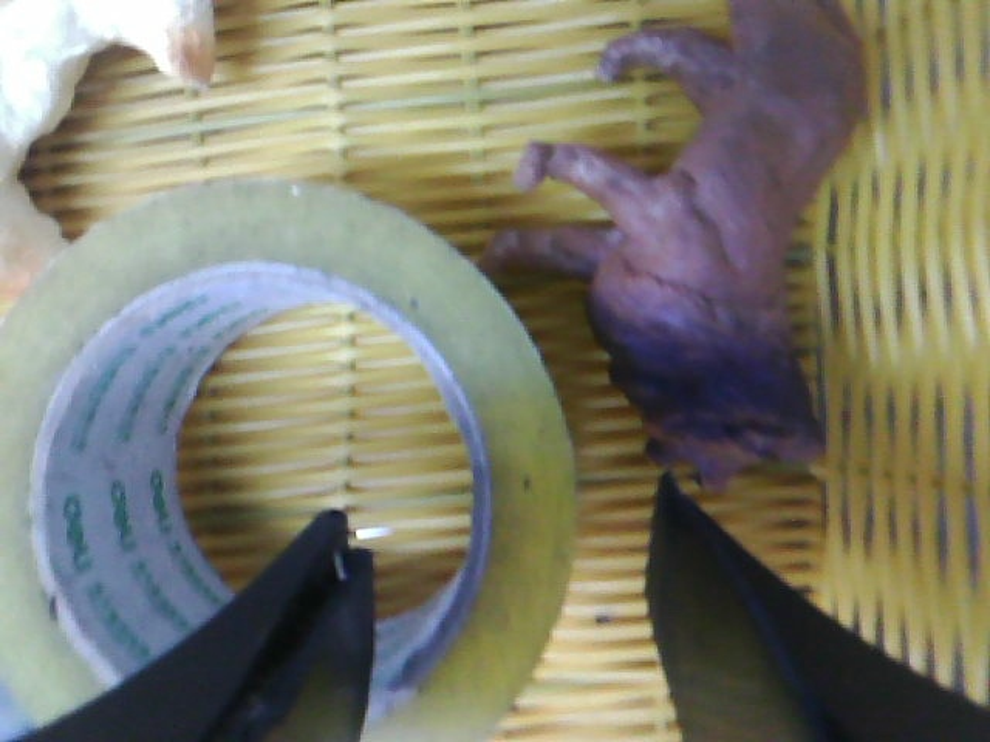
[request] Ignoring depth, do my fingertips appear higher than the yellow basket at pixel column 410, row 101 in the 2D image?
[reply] no
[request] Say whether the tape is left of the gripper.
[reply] yes
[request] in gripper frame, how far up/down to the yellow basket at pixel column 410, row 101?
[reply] 63 millimeters up
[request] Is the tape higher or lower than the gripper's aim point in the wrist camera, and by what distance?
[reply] 25 millimeters up
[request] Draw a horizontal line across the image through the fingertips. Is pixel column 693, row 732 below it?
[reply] yes
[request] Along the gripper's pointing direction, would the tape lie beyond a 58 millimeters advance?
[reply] no
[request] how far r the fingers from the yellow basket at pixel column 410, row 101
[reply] 112 millimeters
